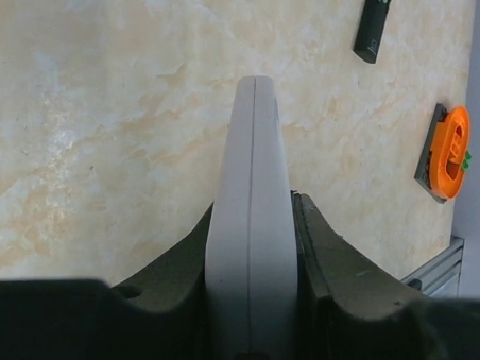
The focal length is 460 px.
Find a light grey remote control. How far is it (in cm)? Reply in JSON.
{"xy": [253, 209], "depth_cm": 9.2}
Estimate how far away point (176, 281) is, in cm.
8.0
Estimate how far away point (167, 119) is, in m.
0.343
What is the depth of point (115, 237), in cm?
32.4
